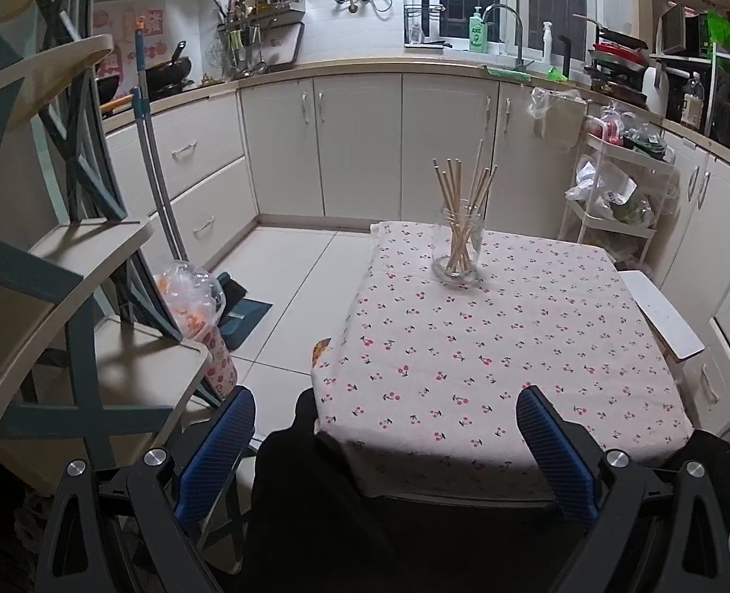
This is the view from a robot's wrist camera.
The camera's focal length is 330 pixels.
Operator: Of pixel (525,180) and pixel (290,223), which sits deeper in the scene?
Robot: Pixel (290,223).
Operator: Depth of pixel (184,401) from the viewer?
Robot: About 29.0 cm.
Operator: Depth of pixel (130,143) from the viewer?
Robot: About 76.0 cm.
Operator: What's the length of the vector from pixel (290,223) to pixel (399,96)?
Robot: About 84.2 cm.
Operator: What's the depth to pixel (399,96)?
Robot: About 110.3 cm.
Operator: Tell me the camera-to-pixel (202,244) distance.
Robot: About 124.9 cm.
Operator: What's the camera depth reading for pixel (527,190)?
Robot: About 118.4 cm.
